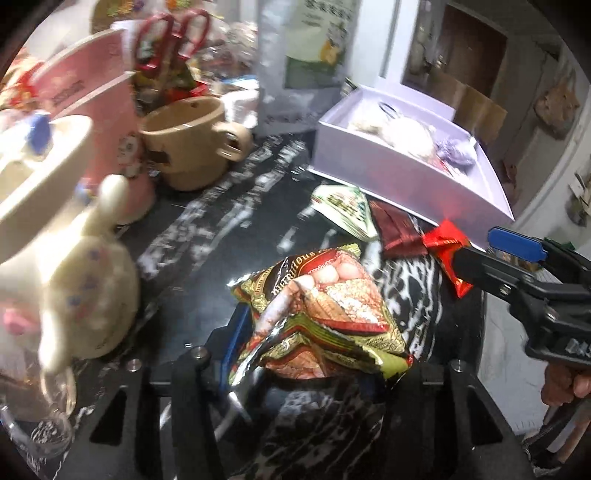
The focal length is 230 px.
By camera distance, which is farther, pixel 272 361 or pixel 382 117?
pixel 382 117

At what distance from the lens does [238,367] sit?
7.2cm

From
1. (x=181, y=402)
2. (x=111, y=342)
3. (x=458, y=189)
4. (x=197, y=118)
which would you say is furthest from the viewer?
(x=197, y=118)

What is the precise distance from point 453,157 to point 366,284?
1.081 ft

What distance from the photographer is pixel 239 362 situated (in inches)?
2.92

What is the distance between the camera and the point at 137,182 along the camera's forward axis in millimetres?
160

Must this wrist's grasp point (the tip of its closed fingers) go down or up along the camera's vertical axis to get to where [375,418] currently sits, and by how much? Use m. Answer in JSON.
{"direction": "down", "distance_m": 0.073}

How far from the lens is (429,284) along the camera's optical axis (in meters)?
0.167

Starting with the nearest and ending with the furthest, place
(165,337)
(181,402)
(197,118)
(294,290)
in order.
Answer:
(181,402) → (294,290) → (165,337) → (197,118)

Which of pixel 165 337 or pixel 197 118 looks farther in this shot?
pixel 197 118

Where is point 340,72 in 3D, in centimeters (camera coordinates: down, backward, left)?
(-26.2, -25.5, -6.8)

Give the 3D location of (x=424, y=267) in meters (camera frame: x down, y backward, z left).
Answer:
(0.016, -0.176, -0.114)

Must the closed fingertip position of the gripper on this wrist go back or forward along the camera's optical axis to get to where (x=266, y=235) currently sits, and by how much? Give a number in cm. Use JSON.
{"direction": "forward", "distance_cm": 5.3}

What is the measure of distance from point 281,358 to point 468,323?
0.559 feet

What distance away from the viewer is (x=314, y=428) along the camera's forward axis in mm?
106

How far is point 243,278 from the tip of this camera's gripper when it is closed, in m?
0.048

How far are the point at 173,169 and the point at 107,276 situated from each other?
12.7 cm

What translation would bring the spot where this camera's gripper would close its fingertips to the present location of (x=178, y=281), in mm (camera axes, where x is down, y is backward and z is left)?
(-11, -23, 87)

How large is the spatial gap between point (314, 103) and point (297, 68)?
0.063 meters

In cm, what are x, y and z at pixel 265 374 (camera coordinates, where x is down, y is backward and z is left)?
(7.6, -12.4, 1.8)

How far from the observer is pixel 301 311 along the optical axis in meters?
0.075

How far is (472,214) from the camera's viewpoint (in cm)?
17.0

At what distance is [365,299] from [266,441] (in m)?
0.109

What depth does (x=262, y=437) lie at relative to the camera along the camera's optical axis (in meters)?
0.100

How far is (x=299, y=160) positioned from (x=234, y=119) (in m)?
0.090

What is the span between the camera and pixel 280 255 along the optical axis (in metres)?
0.174
